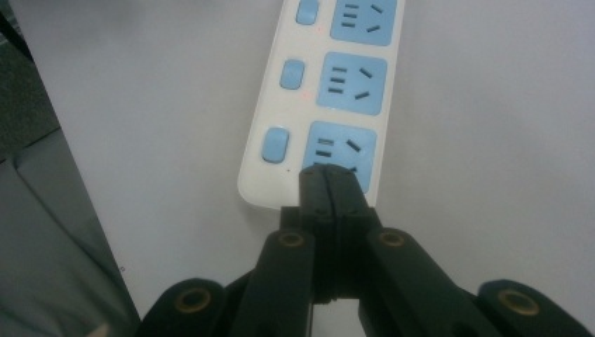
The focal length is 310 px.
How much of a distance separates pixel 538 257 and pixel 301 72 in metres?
0.163

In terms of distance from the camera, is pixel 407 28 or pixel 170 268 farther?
pixel 407 28

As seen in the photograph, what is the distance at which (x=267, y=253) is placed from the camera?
0.220ft

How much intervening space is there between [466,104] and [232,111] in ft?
0.478

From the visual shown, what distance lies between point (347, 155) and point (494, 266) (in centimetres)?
10.2

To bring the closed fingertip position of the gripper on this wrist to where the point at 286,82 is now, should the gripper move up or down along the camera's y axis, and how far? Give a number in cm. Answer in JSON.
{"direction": "up", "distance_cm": 5.6}

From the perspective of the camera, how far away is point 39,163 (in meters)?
0.232

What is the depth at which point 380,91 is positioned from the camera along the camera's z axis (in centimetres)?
16.0

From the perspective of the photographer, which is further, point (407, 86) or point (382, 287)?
point (407, 86)

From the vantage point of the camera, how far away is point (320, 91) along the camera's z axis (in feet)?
0.533

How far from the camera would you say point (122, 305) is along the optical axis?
0.746ft

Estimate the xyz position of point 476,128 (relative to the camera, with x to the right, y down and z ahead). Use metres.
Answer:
(0.108, -0.025, 0.182)

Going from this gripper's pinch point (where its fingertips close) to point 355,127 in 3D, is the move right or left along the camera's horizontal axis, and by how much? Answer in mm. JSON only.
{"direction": "right", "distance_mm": 22}

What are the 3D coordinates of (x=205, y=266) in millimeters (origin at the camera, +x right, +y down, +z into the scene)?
(-52, 55, 173)

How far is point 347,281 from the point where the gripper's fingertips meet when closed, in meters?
0.038

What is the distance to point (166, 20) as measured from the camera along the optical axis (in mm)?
215

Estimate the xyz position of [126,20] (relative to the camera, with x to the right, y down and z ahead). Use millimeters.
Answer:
(-122, -107, 217)

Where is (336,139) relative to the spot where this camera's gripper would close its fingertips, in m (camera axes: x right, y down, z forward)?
(0.011, -0.023, 0.043)

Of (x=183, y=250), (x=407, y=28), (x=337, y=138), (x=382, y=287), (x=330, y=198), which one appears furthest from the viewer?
(x=407, y=28)

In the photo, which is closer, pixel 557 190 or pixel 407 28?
pixel 557 190

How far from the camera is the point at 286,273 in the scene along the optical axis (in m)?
0.061

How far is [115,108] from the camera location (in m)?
0.201

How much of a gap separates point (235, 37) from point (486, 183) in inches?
7.22

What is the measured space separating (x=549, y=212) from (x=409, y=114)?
3.70 inches

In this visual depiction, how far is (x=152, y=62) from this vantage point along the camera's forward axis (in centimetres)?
20.7

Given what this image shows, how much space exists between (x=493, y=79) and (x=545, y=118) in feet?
0.123

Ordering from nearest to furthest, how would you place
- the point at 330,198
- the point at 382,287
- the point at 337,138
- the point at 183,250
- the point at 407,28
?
the point at 382,287, the point at 330,198, the point at 337,138, the point at 183,250, the point at 407,28
